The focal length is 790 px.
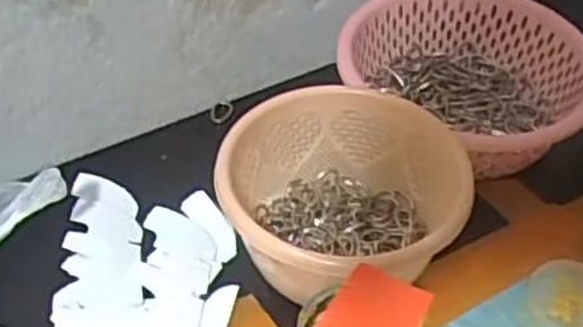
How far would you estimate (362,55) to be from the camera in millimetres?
717

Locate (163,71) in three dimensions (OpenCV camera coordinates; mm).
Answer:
(-109, -78, 684)

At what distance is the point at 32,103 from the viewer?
0.631 meters

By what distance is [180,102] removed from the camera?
2.332 ft

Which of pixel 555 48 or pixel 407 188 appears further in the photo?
pixel 555 48

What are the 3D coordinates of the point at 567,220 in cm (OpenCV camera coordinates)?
(23.3, 4.8, 65.1)

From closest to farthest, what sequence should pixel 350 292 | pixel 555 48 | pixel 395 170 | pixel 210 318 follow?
pixel 350 292 < pixel 210 318 < pixel 395 170 < pixel 555 48

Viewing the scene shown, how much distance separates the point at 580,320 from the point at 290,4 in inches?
14.48

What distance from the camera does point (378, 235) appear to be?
0.605 m

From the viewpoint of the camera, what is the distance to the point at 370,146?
24.80 inches

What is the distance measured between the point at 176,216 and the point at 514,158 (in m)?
0.275

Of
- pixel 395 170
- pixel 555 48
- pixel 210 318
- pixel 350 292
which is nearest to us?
pixel 350 292

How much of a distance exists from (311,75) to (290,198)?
182 millimetres

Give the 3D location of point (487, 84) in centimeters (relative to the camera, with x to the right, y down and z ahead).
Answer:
(18.8, -7.6, 74.8)

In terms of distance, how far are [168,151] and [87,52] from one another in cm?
11.3

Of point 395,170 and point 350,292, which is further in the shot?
point 395,170

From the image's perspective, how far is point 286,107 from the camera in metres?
0.592

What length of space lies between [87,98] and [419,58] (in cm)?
30.8

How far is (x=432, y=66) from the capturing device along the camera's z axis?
0.750 meters

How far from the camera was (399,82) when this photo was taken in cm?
73.2

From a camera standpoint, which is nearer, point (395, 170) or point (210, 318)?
point (210, 318)

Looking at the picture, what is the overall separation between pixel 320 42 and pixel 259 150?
0.192m

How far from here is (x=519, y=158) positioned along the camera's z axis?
0.634 metres
